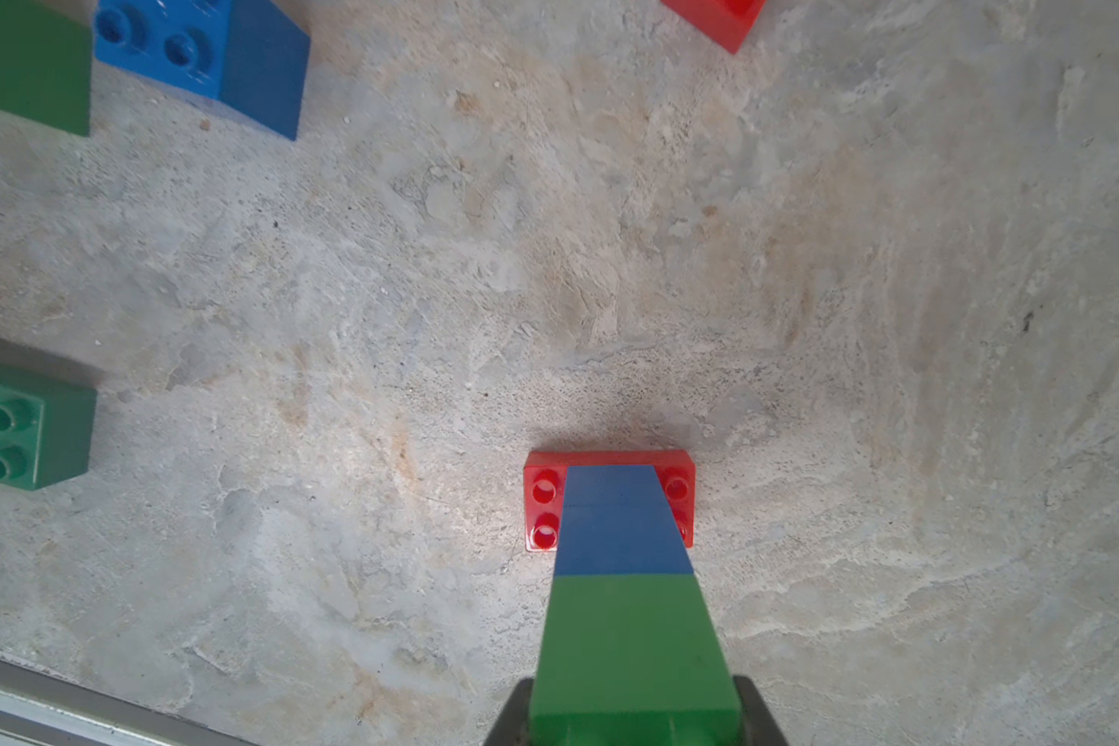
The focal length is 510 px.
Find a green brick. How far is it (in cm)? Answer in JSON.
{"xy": [636, 706], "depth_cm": 7.2}
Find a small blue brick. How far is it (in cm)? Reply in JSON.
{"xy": [188, 24], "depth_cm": 13.0}
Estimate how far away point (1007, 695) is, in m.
0.240
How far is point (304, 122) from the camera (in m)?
0.167
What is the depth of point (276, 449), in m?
0.189
